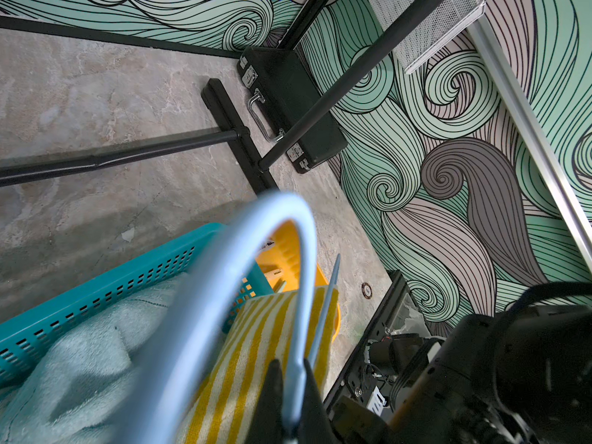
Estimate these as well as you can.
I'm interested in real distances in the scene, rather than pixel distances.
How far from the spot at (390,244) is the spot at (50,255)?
Roughly 783 millimeters.
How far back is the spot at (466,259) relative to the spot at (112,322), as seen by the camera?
The gap is 473 millimeters.
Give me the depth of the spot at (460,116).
Its depth is about 593 millimeters.
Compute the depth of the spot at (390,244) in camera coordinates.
Around 798 millimeters.
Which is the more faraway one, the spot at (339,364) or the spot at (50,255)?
The spot at (339,364), I'd say.
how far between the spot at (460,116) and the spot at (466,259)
About 349 millimeters, straight-line.
